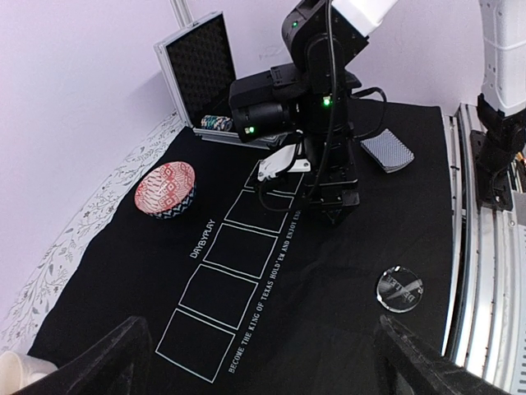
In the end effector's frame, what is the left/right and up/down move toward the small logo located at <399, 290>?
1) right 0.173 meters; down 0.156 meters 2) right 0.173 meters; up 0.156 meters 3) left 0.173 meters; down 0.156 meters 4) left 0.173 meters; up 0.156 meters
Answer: 1
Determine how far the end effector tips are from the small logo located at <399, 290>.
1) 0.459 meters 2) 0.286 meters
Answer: 2
